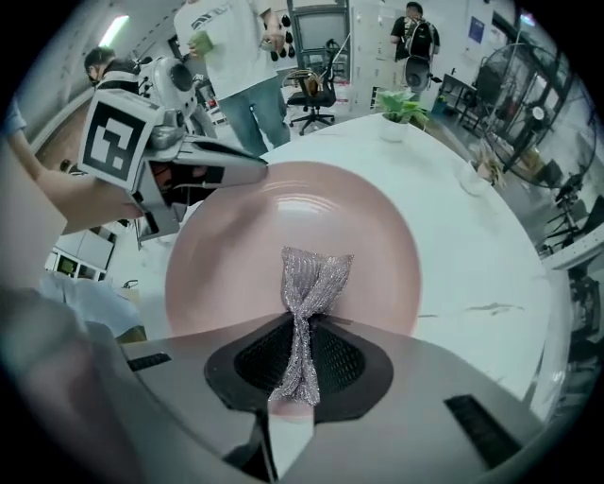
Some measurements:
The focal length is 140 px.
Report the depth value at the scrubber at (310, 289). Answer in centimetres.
~11.2cm
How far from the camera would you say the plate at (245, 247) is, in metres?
~0.160m
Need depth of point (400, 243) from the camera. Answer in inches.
~4.8in
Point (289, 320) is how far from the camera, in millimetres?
~96mm
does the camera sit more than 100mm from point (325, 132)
yep
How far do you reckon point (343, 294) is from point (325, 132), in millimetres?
~306mm
